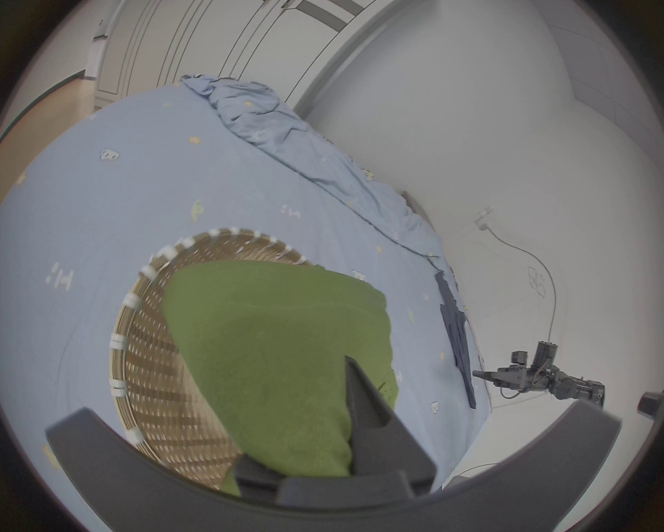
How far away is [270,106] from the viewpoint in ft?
1.675

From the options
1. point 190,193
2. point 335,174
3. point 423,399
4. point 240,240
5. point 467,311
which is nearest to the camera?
point 240,240

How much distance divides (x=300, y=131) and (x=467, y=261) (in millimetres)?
1436

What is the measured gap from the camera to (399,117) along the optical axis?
1124mm

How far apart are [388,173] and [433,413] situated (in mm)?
1759

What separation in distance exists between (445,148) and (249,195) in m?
1.797

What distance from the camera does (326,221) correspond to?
47.2cm

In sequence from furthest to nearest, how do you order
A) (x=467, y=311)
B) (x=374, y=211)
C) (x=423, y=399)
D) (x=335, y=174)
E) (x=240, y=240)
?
(x=467, y=311) > (x=374, y=211) > (x=335, y=174) > (x=423, y=399) > (x=240, y=240)

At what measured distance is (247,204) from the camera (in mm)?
325

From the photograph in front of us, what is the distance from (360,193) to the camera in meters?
0.637

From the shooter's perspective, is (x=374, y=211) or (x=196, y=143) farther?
(x=374, y=211)

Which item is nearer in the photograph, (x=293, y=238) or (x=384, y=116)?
(x=293, y=238)

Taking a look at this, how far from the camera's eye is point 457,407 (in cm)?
46.8

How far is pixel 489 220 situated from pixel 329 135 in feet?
4.865

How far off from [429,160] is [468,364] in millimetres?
1664

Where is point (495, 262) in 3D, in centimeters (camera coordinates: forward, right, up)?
(102.3, 119.1, 2.8)

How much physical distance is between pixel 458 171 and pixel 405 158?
2.044ft

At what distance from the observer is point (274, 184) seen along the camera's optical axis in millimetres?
410

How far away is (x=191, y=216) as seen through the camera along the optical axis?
23.8 cm

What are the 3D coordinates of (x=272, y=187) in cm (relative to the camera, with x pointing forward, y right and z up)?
(39.8, -14.1, 18.8)

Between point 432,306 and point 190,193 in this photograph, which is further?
point 432,306

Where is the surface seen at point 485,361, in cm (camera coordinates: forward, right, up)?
(85.6, 100.1, -61.8)

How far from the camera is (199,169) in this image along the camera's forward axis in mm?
284
